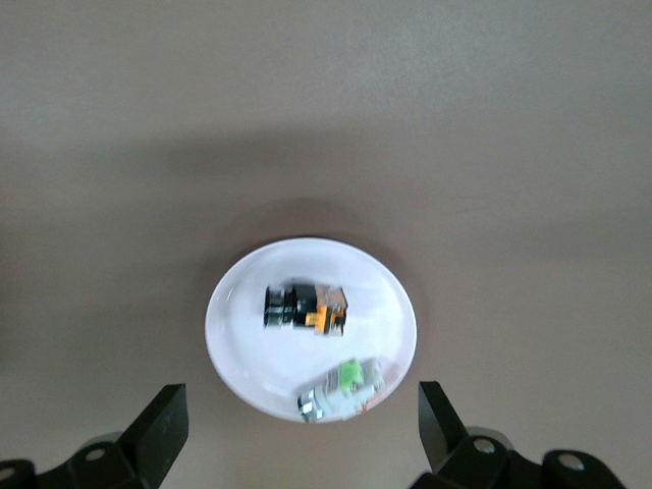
<question>What distance is the surface at x=115, y=83 from the camera at, in inches? Round it.</question>
<answer>12 inches</answer>
<question>Which has more distance from the camera: the surface at x=490, y=215 or the surface at x=628, y=458?</question>
<answer>the surface at x=628, y=458</answer>
<question>How far is the surface at x=490, y=215 to the surface at x=290, y=316, in inches? Round it.</question>
<answer>7 inches</answer>
<question>Estimate the distance from the camera to the surface at x=290, y=316. Answer in inches. Round it.</question>
<answer>13 inches</answer>
<question>distance camera the surface at x=584, y=253
Answer in inches. Round it.</question>
<answer>13 inches</answer>
<question>Tell me the distance from the camera to the surface at x=363, y=356. Answer in inches. Round it.</question>
<answer>15 inches</answer>
<question>Depth reading at the surface at x=264, y=87, in inches? Round it.</question>
<answer>12 inches</answer>
